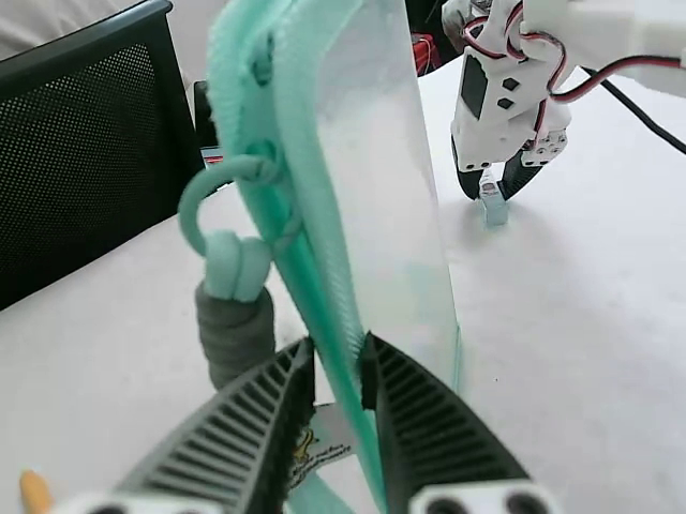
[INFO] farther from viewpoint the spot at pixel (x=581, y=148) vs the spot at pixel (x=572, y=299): The spot at pixel (x=581, y=148)
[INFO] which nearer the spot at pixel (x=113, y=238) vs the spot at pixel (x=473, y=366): The spot at pixel (x=473, y=366)
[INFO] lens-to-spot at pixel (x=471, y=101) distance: 30.9 cm
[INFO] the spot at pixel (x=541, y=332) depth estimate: 28.6 cm
